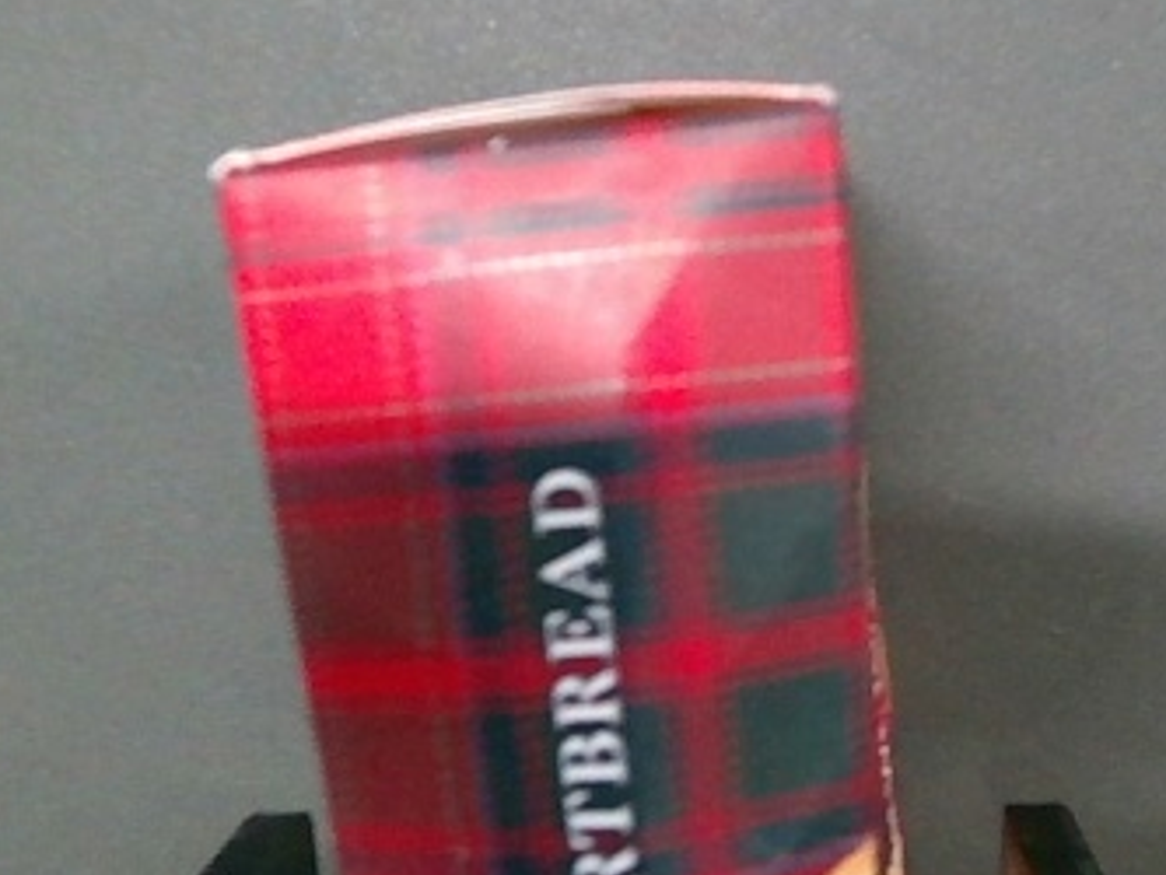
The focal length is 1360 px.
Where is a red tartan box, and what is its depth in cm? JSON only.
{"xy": [547, 327], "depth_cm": 8.6}
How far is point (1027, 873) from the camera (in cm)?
13.3
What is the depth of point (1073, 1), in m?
0.180
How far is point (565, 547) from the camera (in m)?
0.088
